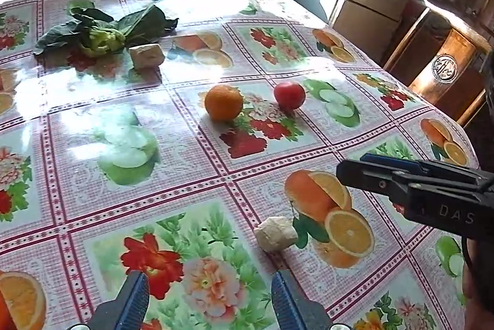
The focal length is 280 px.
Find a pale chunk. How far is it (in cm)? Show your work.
Position in the image: (273, 234)
Opposite edges: (257, 241), (293, 226)
Size in the image = sqrt((293 - 257)**2 + (241 - 226)**2) = 39 px
Physical size ~ 2.5 cm
Depth = focal length * physical size / size in the image = 280 * 2.5 / 39 = 17.9 cm
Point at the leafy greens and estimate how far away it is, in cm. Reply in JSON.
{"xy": [104, 32], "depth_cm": 25.0}
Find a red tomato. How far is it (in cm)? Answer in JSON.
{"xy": [289, 95], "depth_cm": 26.7}
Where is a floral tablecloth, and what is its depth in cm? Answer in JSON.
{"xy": [141, 187], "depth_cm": 19.6}
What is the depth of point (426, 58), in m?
0.87
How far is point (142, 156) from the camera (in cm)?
21.1
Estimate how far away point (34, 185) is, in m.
0.18
